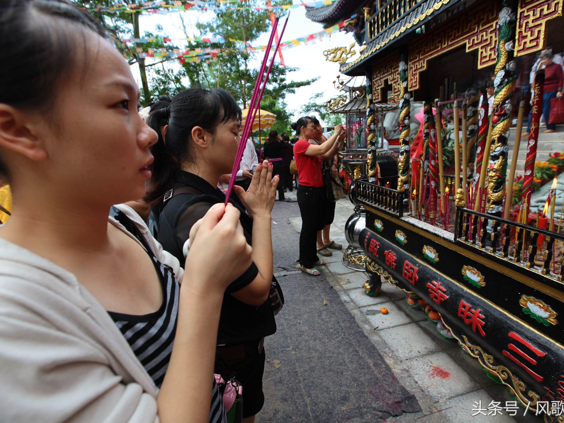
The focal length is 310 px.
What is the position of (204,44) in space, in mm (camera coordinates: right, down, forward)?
(-2810, -6071, 11495)

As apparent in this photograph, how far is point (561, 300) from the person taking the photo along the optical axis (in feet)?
4.99

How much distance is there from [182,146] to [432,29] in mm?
2265

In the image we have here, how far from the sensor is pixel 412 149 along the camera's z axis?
392 cm

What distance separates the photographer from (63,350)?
0.49 m

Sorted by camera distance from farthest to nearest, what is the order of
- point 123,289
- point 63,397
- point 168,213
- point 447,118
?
point 447,118, point 168,213, point 123,289, point 63,397

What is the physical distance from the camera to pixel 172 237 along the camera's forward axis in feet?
4.20

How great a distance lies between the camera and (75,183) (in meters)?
0.61

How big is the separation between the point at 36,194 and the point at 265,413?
2.18 metres

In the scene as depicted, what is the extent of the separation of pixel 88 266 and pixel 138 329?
0.17 m

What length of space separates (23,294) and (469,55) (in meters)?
3.92

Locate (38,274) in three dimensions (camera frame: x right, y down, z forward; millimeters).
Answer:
(-396, 103, 524)

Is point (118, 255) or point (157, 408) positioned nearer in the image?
point (157, 408)

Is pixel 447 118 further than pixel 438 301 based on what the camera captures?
Yes

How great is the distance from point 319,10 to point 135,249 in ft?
26.9

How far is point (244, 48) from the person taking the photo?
829cm

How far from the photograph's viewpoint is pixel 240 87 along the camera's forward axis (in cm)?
1636

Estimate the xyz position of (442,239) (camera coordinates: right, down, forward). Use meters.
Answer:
(1.26, 0.22, 2.41)

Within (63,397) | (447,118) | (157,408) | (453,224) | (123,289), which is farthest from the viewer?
(447,118)

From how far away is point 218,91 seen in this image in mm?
1375

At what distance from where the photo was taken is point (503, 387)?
219 cm

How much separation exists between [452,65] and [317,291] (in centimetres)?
300

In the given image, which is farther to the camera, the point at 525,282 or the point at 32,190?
the point at 525,282
